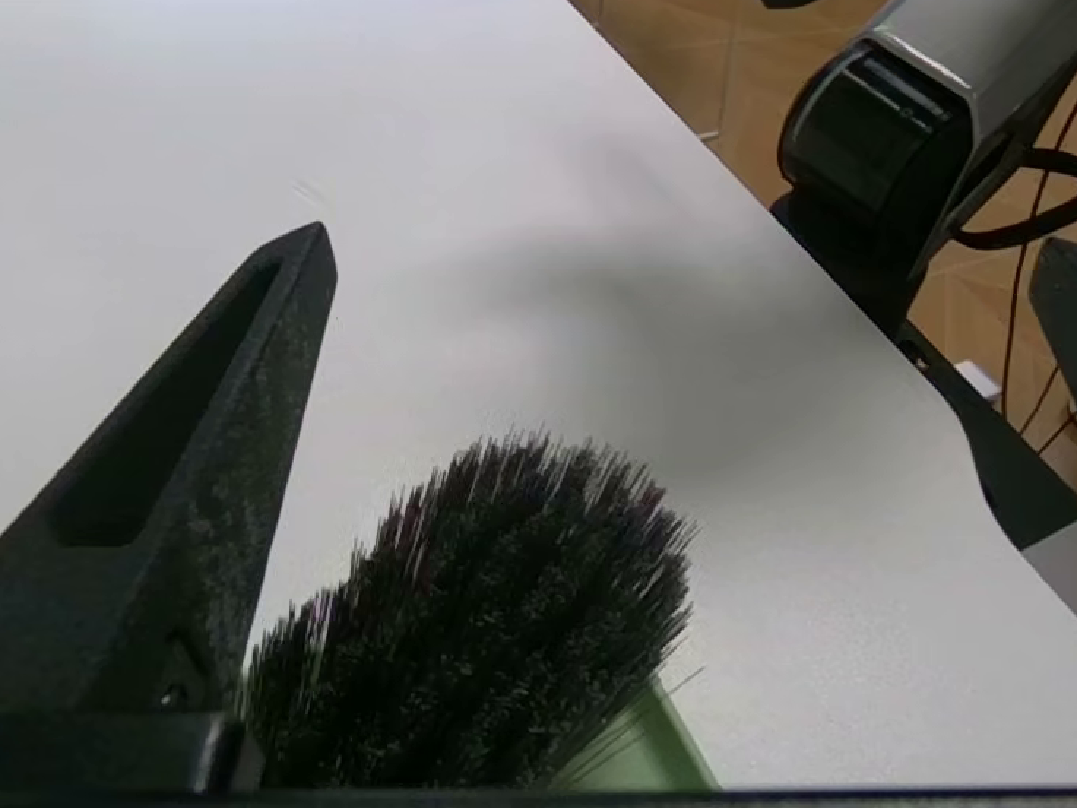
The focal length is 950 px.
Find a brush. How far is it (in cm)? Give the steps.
Pixel: (450, 671)
Edge pixels: (374, 543), (574, 754)
Span in the image = √((574 − 374)² + (754 − 543)²) = 291 px
Actual span ≈ 5.7 cm
Distance = focal length × actual span ÷ span in the image = 950 × 5.7 ÷ 291 = 18.6 cm
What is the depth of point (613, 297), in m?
0.369
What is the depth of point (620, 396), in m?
0.332
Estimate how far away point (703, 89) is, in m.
1.846
